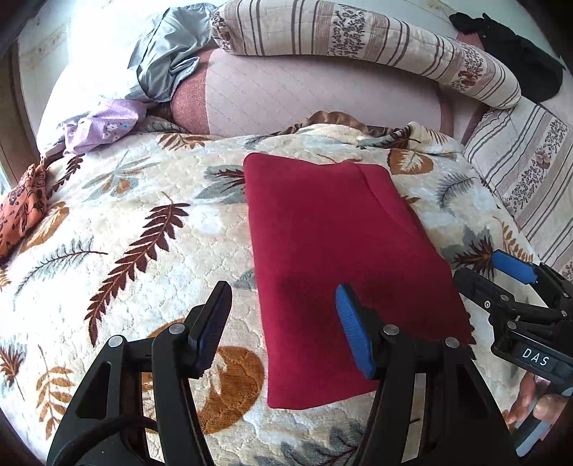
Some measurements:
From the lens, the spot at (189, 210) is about 27 cm away.
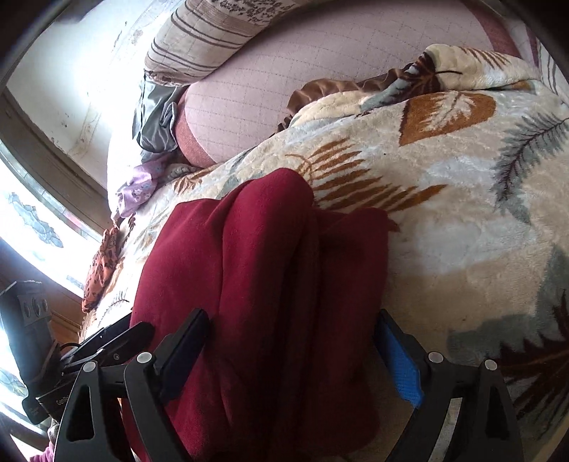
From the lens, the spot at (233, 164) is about 36 cm away.
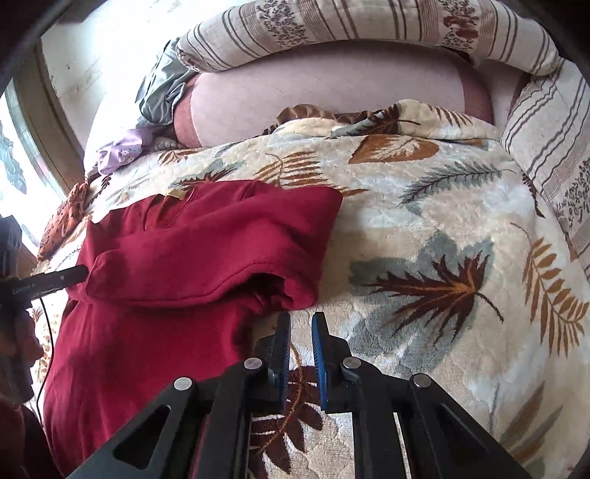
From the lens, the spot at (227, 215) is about 23 cm away.
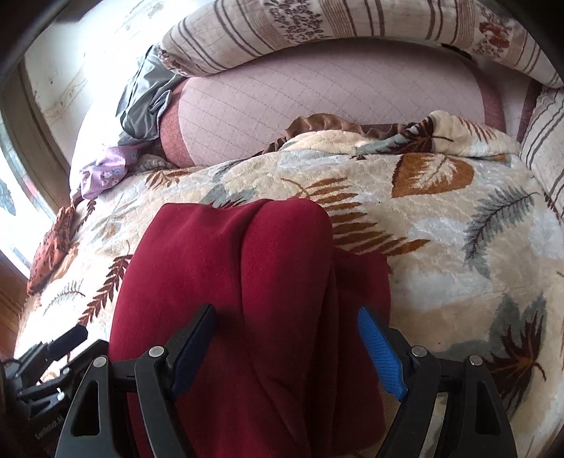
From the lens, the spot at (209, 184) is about 33 cm away.
